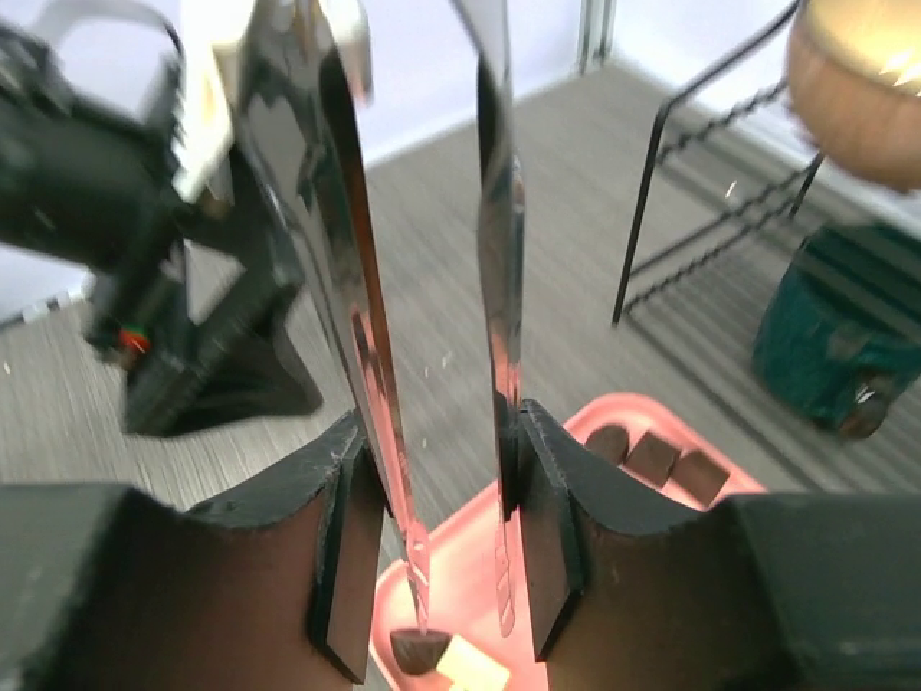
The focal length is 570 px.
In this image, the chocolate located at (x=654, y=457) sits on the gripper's right.
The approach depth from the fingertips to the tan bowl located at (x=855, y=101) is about 13.7 cm.
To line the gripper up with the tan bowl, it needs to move 16.0 cm to the right.
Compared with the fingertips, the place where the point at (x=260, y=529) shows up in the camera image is lower.
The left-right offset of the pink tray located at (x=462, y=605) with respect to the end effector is 0.3 cm to the right.
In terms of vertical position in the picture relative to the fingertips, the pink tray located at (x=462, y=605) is further down.
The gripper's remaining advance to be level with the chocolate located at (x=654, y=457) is 8.0 cm.
